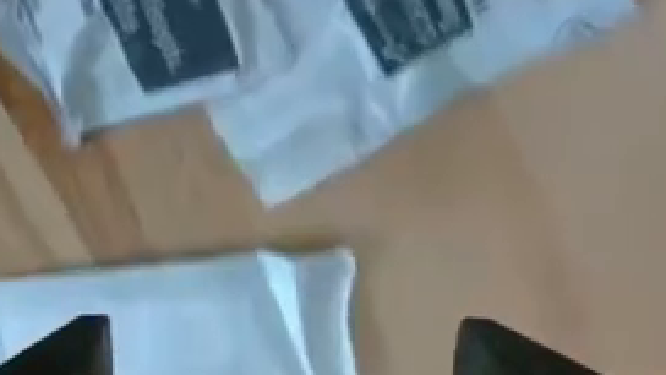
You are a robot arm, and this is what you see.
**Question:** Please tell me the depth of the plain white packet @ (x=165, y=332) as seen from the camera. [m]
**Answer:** 0.168 m

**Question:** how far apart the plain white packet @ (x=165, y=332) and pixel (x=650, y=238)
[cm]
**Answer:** 10.2 cm

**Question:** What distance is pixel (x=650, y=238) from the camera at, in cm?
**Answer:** 17.0 cm

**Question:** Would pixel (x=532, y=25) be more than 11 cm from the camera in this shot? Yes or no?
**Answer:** yes

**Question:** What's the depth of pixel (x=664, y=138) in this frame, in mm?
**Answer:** 165 mm

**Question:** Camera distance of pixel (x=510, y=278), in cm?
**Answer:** 17.0 cm

